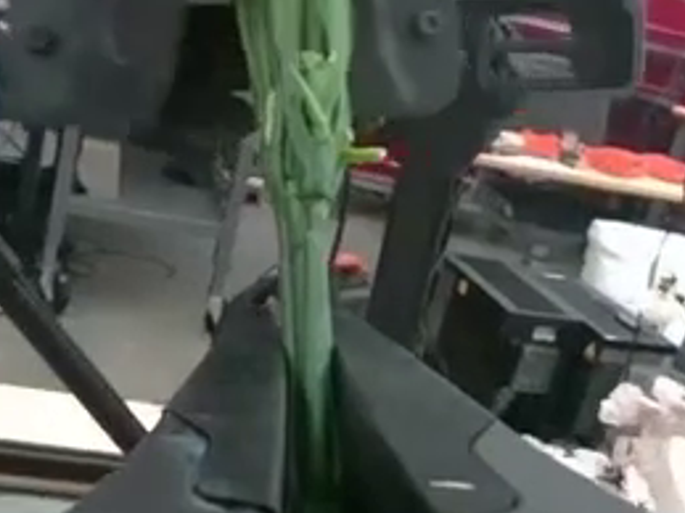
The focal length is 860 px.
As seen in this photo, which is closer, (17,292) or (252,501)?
(252,501)

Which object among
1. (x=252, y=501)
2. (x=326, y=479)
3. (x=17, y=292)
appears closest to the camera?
(x=252, y=501)

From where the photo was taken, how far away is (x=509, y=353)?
2.370 metres

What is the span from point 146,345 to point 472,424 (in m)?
2.654

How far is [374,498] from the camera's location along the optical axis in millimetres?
76

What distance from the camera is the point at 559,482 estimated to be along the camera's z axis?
0.067m

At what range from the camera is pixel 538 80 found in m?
0.184

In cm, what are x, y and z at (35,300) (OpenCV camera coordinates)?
(-21.5, 3.1, 58.0)

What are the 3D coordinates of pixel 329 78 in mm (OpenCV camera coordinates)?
(-2, -21, 98)

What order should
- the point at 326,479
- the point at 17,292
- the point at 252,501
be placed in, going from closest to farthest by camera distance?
the point at 252,501
the point at 326,479
the point at 17,292

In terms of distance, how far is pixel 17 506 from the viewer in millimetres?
616

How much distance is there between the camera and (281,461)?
6.9cm

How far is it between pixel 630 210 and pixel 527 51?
338.9 cm

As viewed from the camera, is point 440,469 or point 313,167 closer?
point 440,469

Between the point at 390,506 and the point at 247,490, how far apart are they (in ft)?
0.049

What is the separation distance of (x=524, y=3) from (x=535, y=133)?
11.255 ft

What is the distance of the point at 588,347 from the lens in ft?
7.726

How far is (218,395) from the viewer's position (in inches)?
3.09

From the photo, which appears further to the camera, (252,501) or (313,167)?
(313,167)

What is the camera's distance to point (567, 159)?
10.974ft

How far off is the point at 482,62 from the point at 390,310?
42.6 cm

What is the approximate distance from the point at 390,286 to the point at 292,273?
0.502 m

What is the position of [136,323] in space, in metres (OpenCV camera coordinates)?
(-0.674, 0.220, 2.742)
